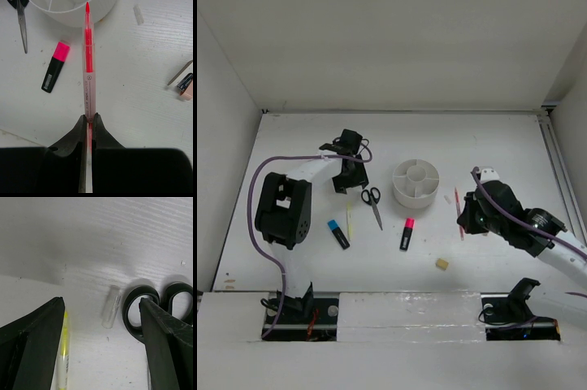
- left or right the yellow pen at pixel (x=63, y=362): left
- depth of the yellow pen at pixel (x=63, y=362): 0.197m
